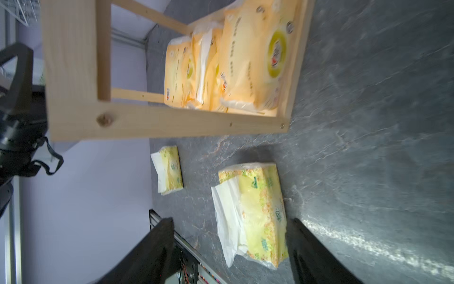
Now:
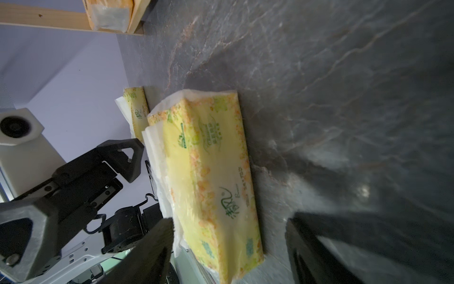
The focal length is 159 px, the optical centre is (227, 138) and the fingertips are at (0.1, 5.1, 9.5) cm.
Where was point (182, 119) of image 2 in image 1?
[257, 175]
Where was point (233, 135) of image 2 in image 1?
[276, 183]
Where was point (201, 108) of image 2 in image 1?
[266, 170]
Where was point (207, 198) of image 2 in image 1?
[270, 210]
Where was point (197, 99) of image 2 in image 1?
[264, 166]
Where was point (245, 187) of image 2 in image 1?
[283, 207]
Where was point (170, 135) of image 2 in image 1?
[245, 182]
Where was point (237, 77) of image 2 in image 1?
[275, 157]
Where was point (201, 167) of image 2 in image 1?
[268, 196]
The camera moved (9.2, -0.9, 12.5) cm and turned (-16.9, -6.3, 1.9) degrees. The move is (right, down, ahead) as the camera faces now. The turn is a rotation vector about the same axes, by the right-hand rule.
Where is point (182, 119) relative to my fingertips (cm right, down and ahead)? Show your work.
In image 1: (257, 175)
Lens distortion: small
Without the rotation = (257, 175) rotated by (16.9, 6.3, -1.9) degrees = (275, 126)
Disparity in x = 275 − 182 = 93 px
Pixels from centre = 275 − 227 = 48 px
Depth = (focal length × move right − pixels from centre × move ahead) ÷ disparity = (159 × 9.2 − 48 × 12.5) ÷ 93 = (1462.8 − 600) ÷ 93 = 862.8 ÷ 93 = 9.3 cm
Right of the camera = (x − centre x) × depth ÷ focal length = (182 − 227) × 9.3 ÷ 159 = -2.6 cm
Down from the camera = (y − centre y) × depth ÷ focal length = (119 − 138) × 9.3 ÷ 159 = -1.1 cm
Offset = (right, down, depth) − fingertips = (-2.6, -1.1, 9.3) − (0.1, 5.1, 9.5) = (-2.7, -6.2, -0.2) cm
Would the fingertips close on that exact spot? no
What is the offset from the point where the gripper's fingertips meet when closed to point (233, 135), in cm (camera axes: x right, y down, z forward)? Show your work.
In image 1: (276, 183)
Lens distortion: small
Without the rotation = (276, 183) rotated by (16.9, 6.3, -1.9) degrees = (294, 134)
Disparity in x = 294 − 233 = 61 px
Pixels from centre = 294 − 227 = 67 px
Depth = (focal length × move right − pixels from centre × move ahead) ÷ disparity = (159 × 9.2 − 67 × 12.5) ÷ 61 = (1462.8 − 837.5) ÷ 61 = 625.3 ÷ 61 = 10.3 cm
Right of the camera = (x − centre x) × depth ÷ focal length = (233 − 227) × 10.3 ÷ 159 = 0.4 cm
Down from the camera = (y − centre y) × depth ÷ focal length = (135 − 138) × 10.3 ÷ 159 = -0.2 cm
Offset = (right, down, depth) − fingertips = (0.4, -0.2, 10.3) − (0.1, 5.1, 9.5) = (0.3, -5.3, 0.8) cm
Would the fingertips close on that exact spot? no
